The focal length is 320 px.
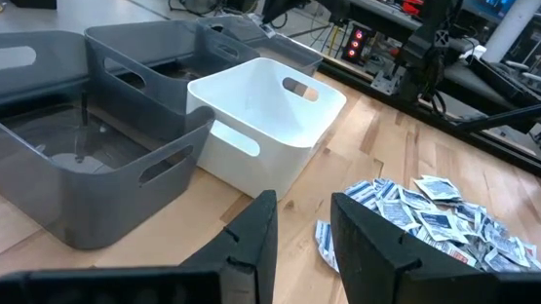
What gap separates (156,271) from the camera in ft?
0.12

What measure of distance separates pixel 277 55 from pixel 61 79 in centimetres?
37.8

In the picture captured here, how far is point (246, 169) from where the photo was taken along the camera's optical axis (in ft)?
1.06

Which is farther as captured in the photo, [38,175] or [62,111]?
[62,111]

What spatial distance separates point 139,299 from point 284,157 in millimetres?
263

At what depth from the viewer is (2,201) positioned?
0.870ft

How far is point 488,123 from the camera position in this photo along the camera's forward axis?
0.68 m

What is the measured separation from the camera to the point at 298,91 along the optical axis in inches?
18.67

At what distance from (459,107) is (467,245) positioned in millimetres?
522

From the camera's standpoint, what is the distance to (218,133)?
0.33 metres

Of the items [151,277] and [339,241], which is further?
[339,241]

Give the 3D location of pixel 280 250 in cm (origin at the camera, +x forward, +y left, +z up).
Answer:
(30.6, -1.0, -9.5)

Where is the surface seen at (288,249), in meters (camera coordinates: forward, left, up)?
(0.309, -0.017, -0.096)

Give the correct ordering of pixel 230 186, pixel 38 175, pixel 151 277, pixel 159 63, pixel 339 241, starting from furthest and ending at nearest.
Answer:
pixel 159 63, pixel 230 186, pixel 38 175, pixel 339 241, pixel 151 277

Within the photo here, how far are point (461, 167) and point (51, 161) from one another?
632mm

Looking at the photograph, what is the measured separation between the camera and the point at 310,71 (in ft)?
1.97

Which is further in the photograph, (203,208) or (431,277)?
(203,208)

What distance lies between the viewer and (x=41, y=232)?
25.4cm

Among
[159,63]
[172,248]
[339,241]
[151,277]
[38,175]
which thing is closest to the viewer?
[151,277]

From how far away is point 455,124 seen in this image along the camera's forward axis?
712 millimetres

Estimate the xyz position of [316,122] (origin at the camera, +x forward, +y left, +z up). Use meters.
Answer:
(0.458, -0.067, 0.043)

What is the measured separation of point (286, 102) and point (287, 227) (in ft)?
0.68

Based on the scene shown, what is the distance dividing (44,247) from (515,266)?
0.49 meters
